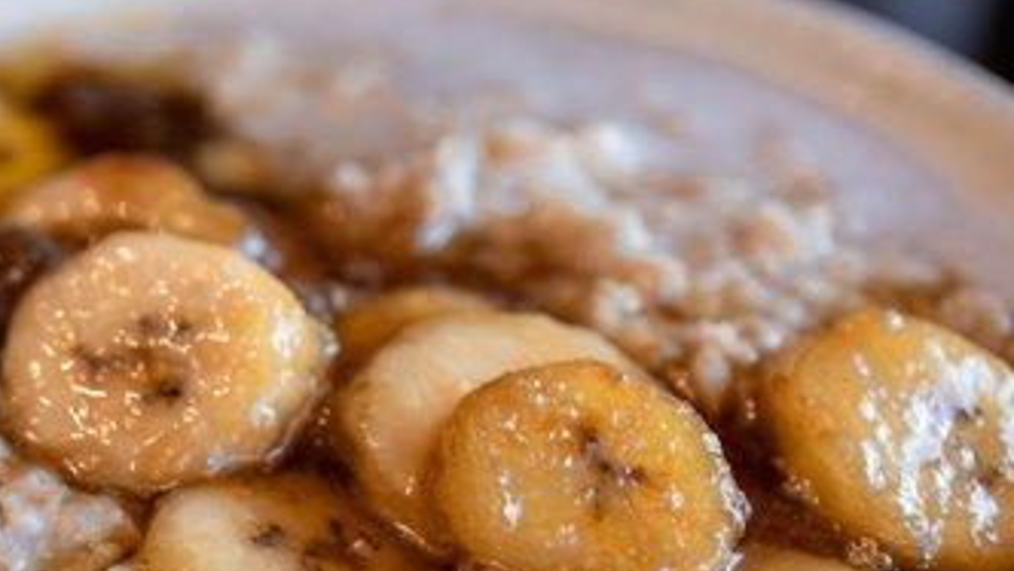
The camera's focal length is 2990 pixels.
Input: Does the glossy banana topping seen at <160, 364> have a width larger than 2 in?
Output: No.
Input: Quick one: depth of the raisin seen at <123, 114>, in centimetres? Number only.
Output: 31.0
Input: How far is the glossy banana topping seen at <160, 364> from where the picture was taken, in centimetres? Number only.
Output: 26.6
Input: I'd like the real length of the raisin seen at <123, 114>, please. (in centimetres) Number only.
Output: 1.9
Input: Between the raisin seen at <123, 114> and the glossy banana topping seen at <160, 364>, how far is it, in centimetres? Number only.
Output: 5.1
